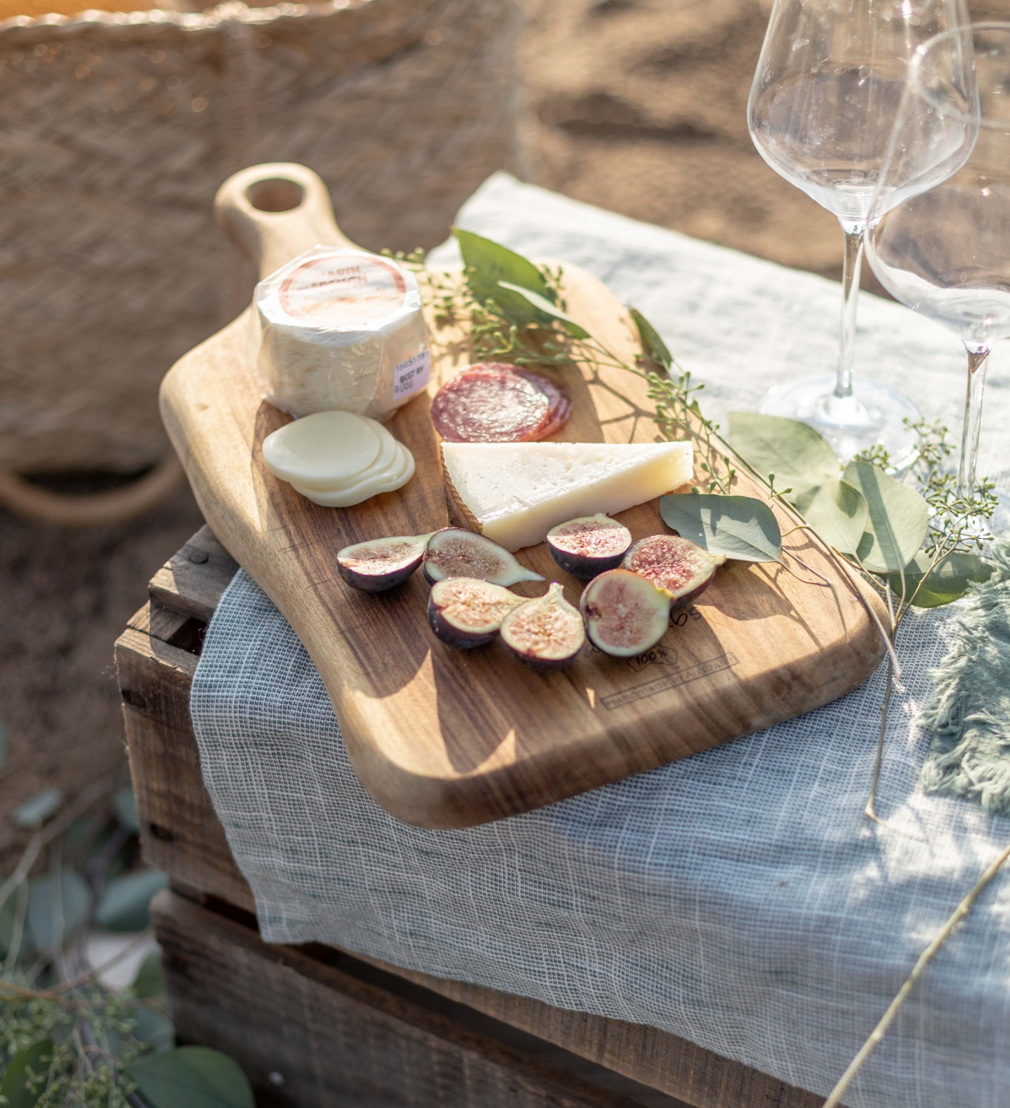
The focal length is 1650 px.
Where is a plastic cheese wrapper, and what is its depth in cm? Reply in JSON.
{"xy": [339, 335], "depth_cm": 71.1}
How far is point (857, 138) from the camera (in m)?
0.681
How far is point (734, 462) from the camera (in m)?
0.714
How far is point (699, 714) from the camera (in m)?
0.616
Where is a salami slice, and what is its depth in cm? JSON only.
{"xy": [500, 405], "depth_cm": 74.2}
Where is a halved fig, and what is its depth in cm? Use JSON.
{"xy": [471, 558], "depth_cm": 65.7}
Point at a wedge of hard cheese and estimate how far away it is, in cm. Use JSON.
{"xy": [555, 482], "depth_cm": 68.1}
